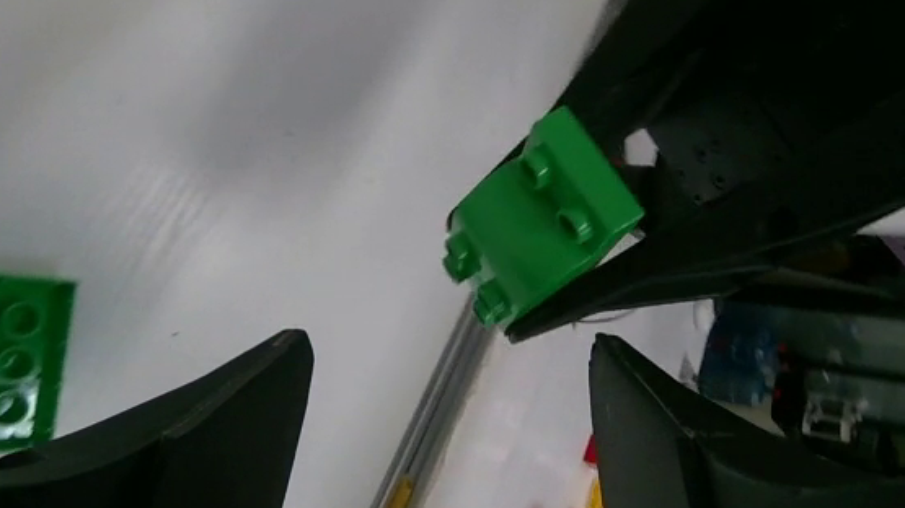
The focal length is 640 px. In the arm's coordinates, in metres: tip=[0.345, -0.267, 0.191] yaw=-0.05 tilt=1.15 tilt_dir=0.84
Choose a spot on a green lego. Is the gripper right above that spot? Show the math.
Green lego: at (17, 316)
Where the gripper would land: (87, 292)
Offset right in the picture ≈ -0.028 m
Offset up in the picture ≈ -0.005 m
Picture right, in the arm's axes = (cos(yaw), sin(yaw)) = (cos(-0.05), sin(-0.05)) = (0.999, -0.050)
Picture up, in the arm's axes = (-sin(yaw), cos(yaw)) = (0.050, 0.999)
Move = offset right × picture right + offset up × picture up = -0.028 × (0.999, -0.050) + (-0.005) × (0.050, 0.999) = (-0.028, -0.004) m
Goal = tip + move = (0.345, -0.267) + (-0.028, -0.004) = (0.317, -0.271) m
Distance to move = √((-0.028)² + (-0.004)²) = 0.028 m
Lined up (within 0.02 m)? 0.028 ≥ 0.02, so no
